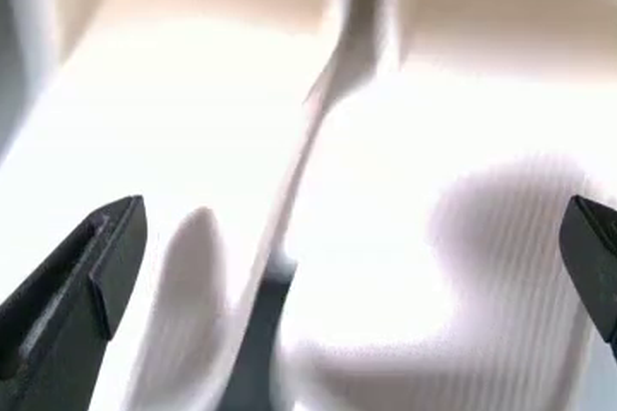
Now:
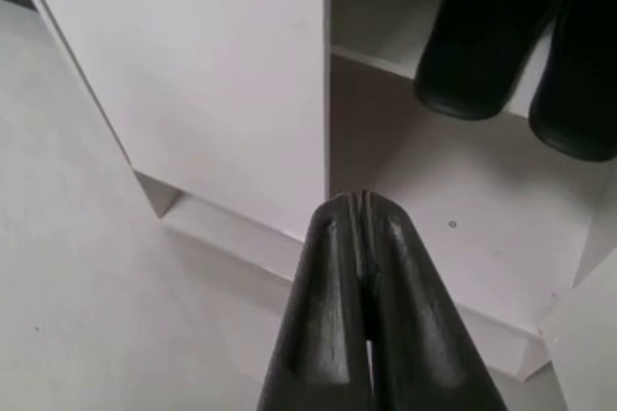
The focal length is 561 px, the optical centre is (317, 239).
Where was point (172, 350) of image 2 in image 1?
out of view
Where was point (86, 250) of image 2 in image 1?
out of view
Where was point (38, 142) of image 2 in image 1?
out of view
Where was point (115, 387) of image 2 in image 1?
out of view
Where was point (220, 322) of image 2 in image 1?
out of view
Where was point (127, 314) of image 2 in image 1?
out of view
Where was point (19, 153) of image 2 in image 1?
out of view
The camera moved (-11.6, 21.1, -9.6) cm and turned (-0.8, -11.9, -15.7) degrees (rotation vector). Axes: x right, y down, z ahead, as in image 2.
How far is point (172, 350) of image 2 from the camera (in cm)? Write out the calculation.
In image 1: out of view, so can't triangulate
Estimated depth ~ 78.2 cm
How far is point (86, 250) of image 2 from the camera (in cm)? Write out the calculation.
In image 1: out of view, so can't triangulate
Estimated depth ~ 85.4 cm
